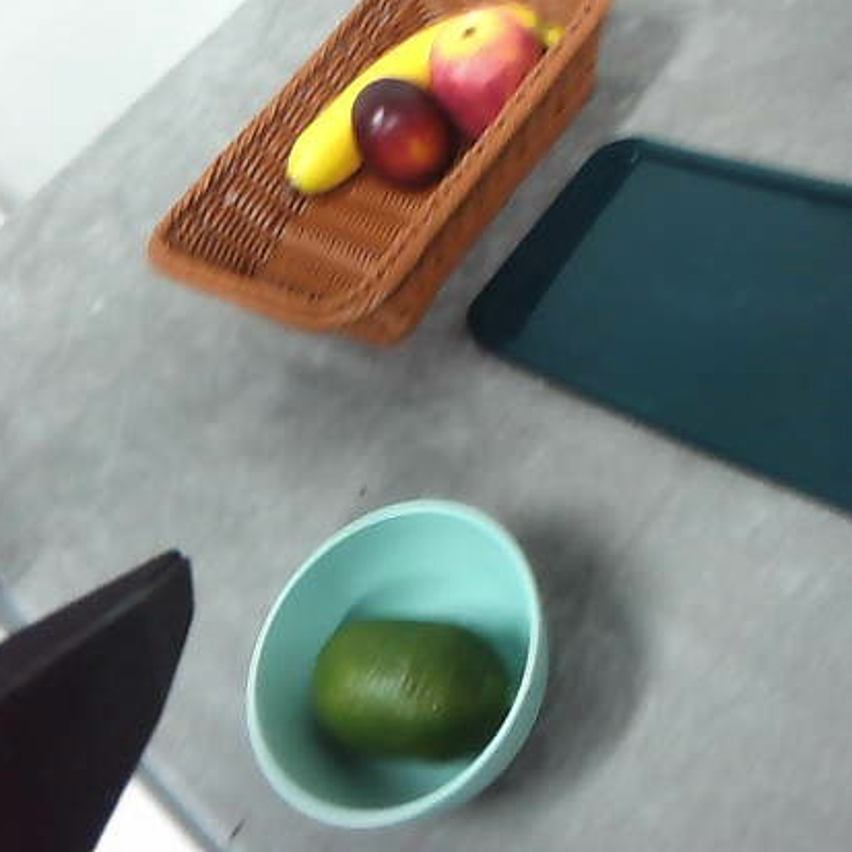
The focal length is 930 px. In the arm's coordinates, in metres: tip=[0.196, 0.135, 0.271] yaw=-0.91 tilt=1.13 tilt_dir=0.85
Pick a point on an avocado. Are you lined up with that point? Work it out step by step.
Avocado: at (407, 685)
Going straight down, the gripper lands: below the image
Error right in the image ≈ -0.126 m
Error up in the image ≈ 0.076 m
Image right, in the arm's axes = (cos(yaw), sin(yaw)) = (cos(-0.91), sin(-0.91)) = (0.614, -0.790)
Image up, in the arm's axes = (-sin(yaw), cos(yaw)) = (0.790, 0.614)
Move = error right * image right + error up * image up = -0.126 * (0.614, -0.790) + 0.076 * (0.790, 0.614) = (-0.017, 0.146) m
Goal = tip + move = (0.196, 0.135) + (-0.017, 0.146) = (0.179, 0.281) m
Distance to move = sqrt((-0.017)^2 + 0.146^2) = 0.147 m
Lined up (within 0.02 m)? 0.147 >= 0.02, so no
